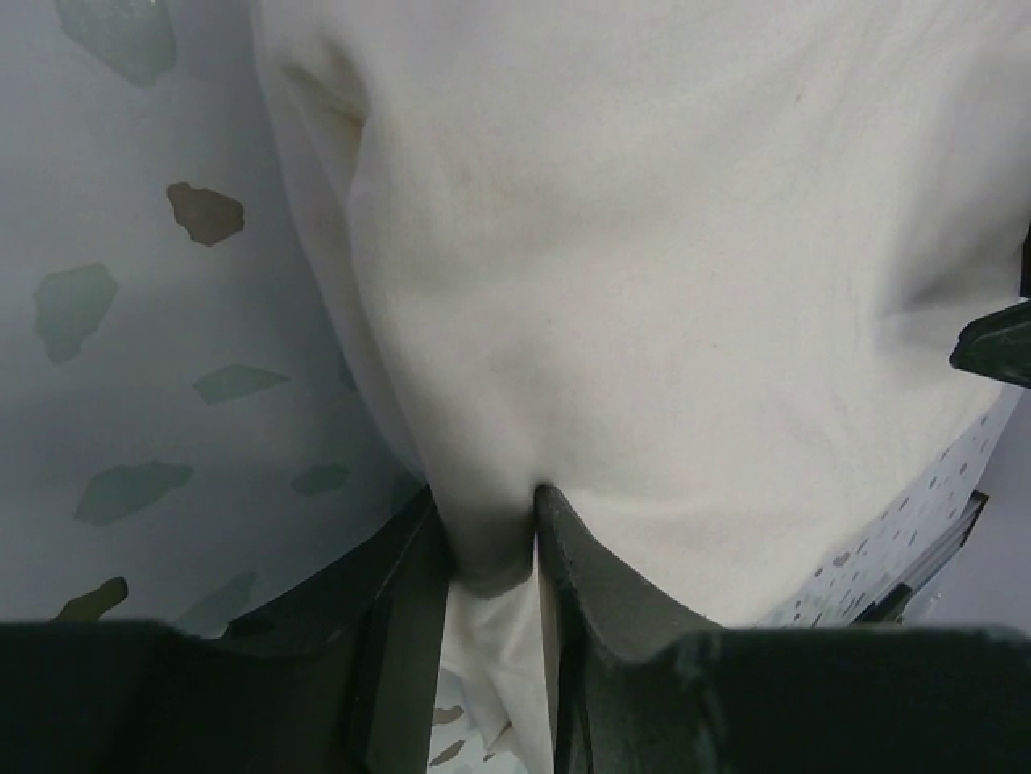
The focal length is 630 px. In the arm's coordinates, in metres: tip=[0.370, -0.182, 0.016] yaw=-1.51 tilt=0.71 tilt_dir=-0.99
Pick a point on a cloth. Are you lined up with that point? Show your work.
Cloth: at (656, 258)
Where the gripper would land, going straight down: (491, 496)
Offset right in the image ≈ 0.055 m
Offset up in the image ≈ 0.046 m
Image right, in the arm's axes = (cos(yaw), sin(yaw)) = (cos(-1.51), sin(-1.51)) = (0.061, -0.998)
Image up, in the arm's axes = (-sin(yaw), cos(yaw)) = (0.998, 0.061)
Move = offset right * image right + offset up * image up = 0.055 * (0.061, -0.998) + 0.046 * (0.998, 0.061) = (0.049, -0.052) m
New position = tip + move = (0.370, -0.182) + (0.049, -0.052) = (0.419, -0.234) m
Length of the move = sqrt(0.049^2 + (-0.052)^2) = 0.071 m
Lined up (within 0.02 m)? 0.071 >= 0.02, so no
